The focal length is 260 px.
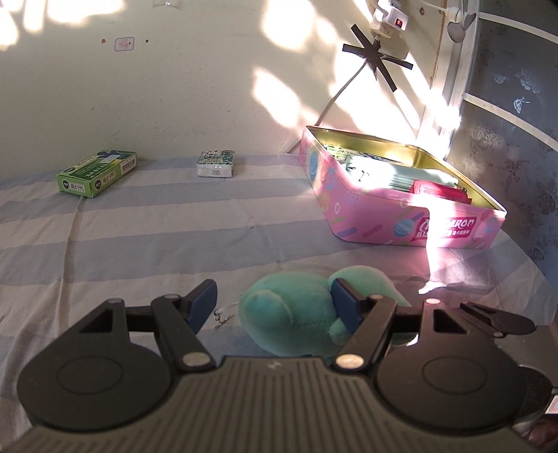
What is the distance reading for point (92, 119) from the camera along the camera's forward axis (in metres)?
0.346

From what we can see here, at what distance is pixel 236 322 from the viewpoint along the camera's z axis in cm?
18.7

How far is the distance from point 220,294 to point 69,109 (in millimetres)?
414

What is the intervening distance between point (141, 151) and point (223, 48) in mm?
235

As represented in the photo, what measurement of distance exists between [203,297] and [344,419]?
0.090 meters

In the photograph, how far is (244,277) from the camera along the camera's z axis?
22.6cm

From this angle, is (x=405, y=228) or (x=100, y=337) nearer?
(x=100, y=337)

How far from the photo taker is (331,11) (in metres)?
0.379

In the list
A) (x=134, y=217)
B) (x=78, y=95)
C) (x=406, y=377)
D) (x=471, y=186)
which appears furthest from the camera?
(x=471, y=186)

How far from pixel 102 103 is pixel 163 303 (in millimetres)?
423

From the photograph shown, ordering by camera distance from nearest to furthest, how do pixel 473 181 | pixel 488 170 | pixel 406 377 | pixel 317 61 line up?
pixel 406 377 < pixel 317 61 < pixel 488 170 < pixel 473 181

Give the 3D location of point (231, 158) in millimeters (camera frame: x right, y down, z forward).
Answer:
(-65, -105, 400)

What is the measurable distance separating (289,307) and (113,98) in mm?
436

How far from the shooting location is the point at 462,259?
0.291 meters

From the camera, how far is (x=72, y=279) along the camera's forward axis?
0.183 m

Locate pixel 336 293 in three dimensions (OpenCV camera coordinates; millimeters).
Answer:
(33, 36, 129)

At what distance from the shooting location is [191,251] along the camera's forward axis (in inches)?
9.60

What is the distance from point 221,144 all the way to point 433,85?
61.2 centimetres

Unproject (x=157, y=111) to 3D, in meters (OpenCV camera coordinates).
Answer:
(-0.199, -0.197, 0.392)

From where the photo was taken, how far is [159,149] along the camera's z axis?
43.3cm

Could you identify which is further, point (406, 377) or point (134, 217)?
point (134, 217)

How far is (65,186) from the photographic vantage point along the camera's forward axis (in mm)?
287

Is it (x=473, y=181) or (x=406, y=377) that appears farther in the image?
(x=473, y=181)
